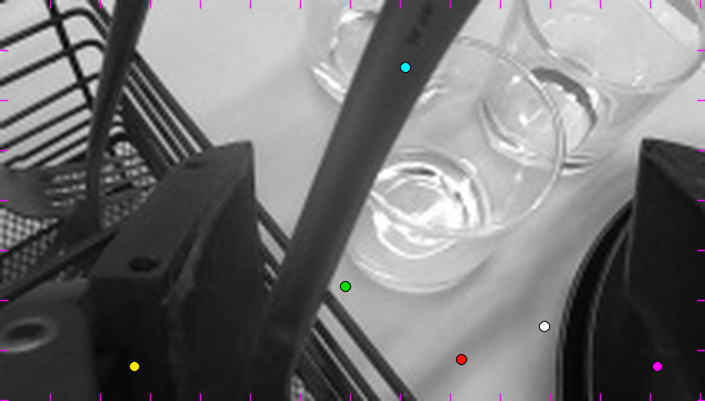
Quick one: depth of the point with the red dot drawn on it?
287 mm or so.
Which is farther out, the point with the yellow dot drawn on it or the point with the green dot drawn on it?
That would be the point with the green dot drawn on it.
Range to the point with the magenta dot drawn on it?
It's roughly 271 mm from the lens.
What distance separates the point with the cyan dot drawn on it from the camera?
Close to 126 mm.
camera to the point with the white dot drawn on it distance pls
Roughly 295 mm from the viewpoint.
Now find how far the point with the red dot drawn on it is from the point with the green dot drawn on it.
Looks like 54 mm.
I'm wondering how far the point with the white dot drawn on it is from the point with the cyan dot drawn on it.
Estimated: 197 mm.
